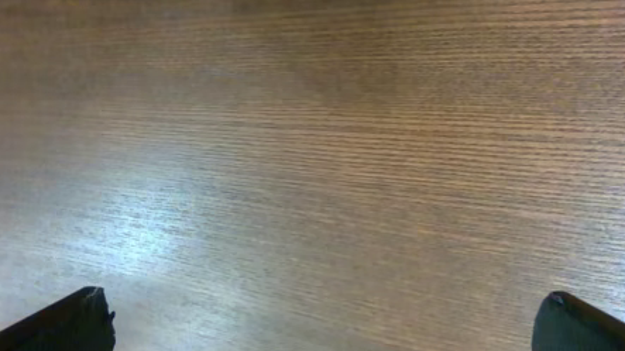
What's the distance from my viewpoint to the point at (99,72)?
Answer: Its depth is about 27.7 centimetres.
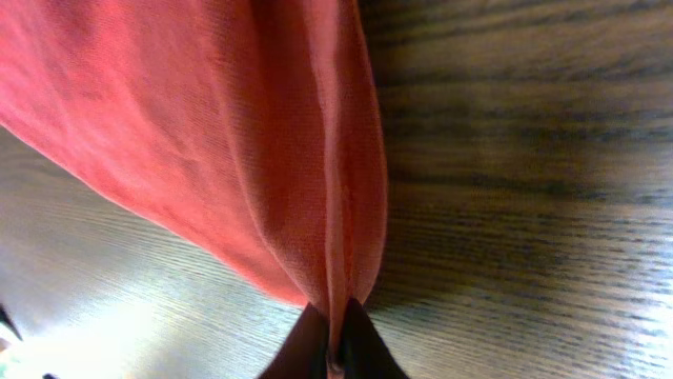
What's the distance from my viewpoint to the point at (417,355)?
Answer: Its depth is about 9.5 centimetres.
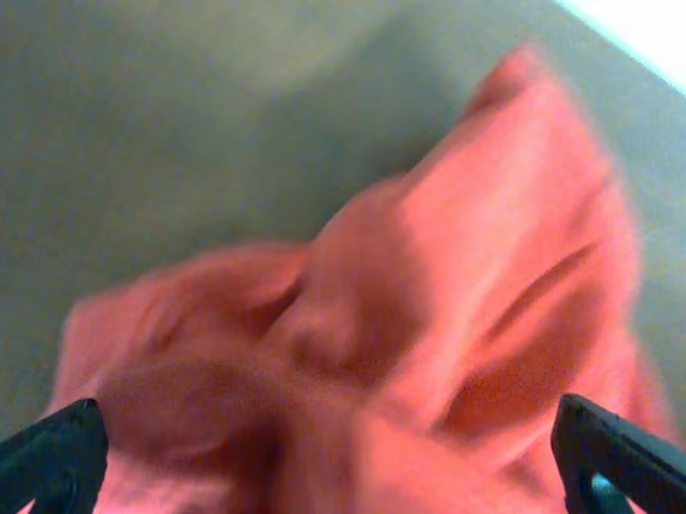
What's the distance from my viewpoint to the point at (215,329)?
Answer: Its depth is about 13.2 centimetres.
